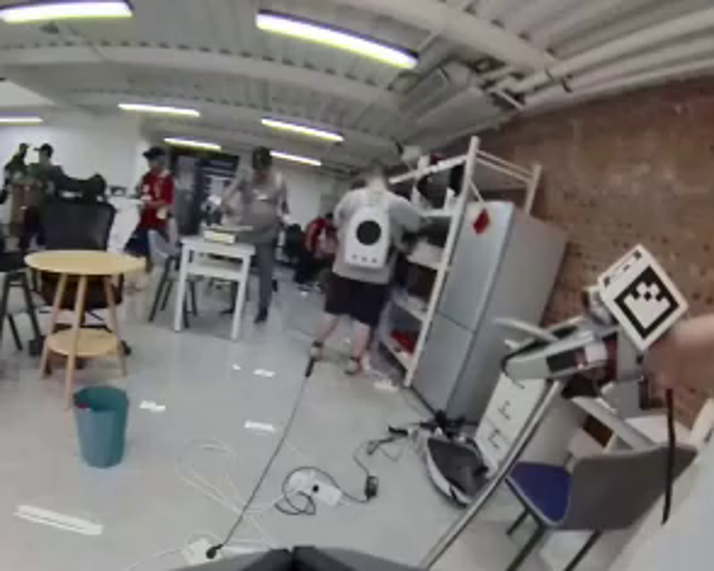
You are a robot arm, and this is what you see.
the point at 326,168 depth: 5828 millimetres
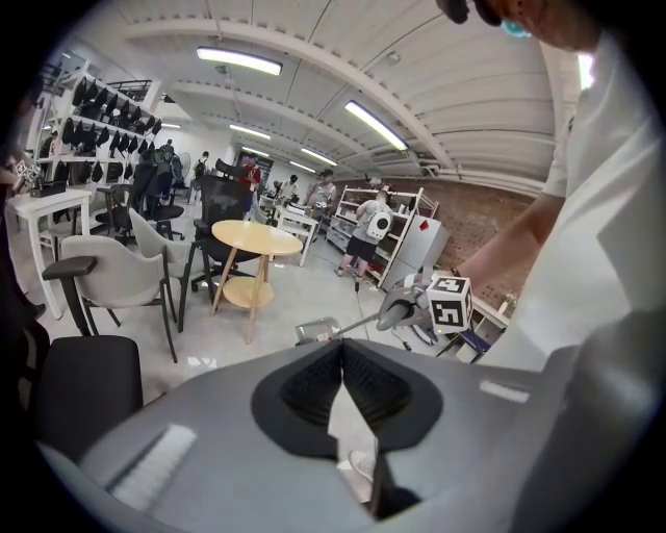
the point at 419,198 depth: 2355 millimetres
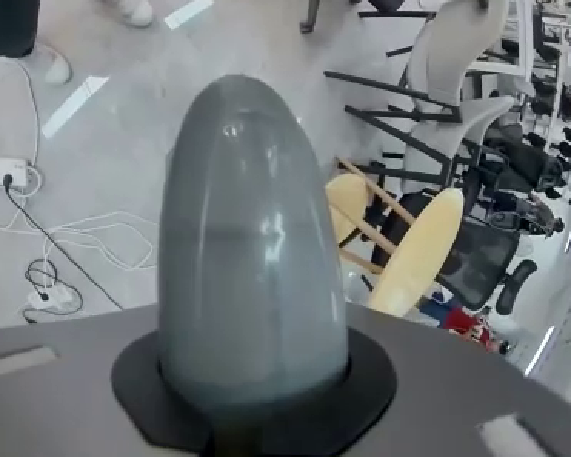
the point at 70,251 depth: 746 millimetres
